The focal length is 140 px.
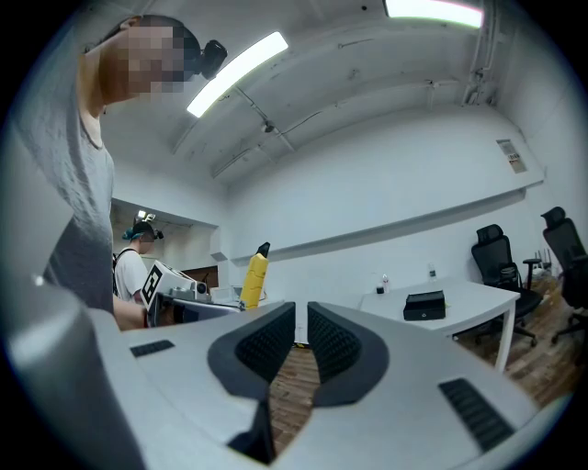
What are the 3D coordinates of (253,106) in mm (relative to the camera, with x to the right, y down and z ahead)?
(-531, -1558, 1315)

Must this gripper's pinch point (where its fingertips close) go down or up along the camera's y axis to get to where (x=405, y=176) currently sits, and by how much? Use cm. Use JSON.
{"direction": "up", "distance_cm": 70.0}

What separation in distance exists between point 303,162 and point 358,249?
1446mm

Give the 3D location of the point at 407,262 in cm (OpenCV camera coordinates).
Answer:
(122.0, 31.6, 127.0)

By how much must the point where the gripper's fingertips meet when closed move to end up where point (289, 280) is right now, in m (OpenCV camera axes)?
(-0.082, 0.607, 1.775)

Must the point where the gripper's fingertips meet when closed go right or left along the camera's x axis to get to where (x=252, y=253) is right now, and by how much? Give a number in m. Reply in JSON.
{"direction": "left", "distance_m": 0.685}

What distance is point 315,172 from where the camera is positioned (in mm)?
1823

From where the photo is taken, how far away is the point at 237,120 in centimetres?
165.7

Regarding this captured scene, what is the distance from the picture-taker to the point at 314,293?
1.694 metres

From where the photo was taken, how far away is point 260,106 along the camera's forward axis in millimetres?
1496

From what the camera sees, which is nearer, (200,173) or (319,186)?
(319,186)

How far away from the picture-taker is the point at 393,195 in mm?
1322

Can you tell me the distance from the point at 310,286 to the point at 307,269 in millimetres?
233

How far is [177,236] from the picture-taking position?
3.949 m

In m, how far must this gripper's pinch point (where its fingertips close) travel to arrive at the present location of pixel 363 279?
1.635

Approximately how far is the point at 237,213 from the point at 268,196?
2.449ft

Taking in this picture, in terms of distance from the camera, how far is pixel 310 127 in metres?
1.739

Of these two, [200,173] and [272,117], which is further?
[200,173]

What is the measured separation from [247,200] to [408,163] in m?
2.460

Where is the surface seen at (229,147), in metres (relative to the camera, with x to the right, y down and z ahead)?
(-1.177, -1.514, 2.072)

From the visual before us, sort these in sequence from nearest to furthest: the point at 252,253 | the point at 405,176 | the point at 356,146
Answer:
the point at 405,176
the point at 356,146
the point at 252,253

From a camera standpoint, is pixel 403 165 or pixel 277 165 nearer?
pixel 403 165

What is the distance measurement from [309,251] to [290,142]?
1700mm

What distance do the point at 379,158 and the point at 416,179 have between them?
0.507m

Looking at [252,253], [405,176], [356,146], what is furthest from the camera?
[252,253]

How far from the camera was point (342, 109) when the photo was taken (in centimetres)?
147.9

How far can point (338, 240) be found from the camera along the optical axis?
5.467 ft
